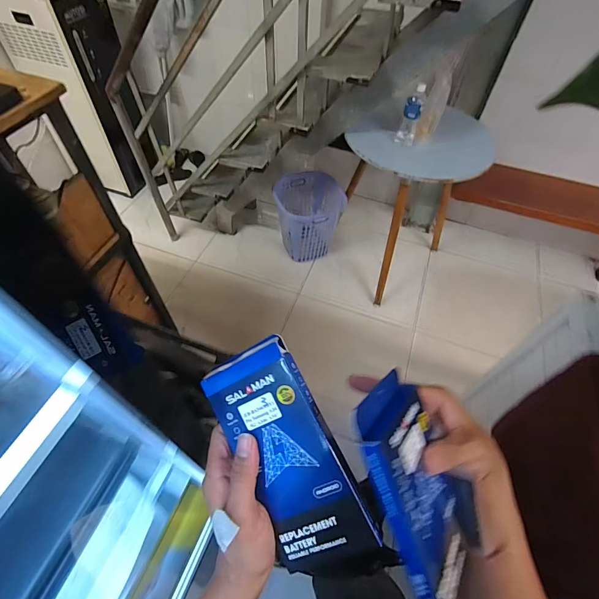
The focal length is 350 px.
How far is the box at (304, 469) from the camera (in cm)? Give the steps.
Edge pixels: (239, 354), (340, 570)
True size ≈ 19.9 cm
Apparent size = √((340 - 239)² + (570 - 354)²) = 238 px
Distance from the camera = focal length · true size / apparent size = 350 · 19.9 / 238 = 29.3 cm
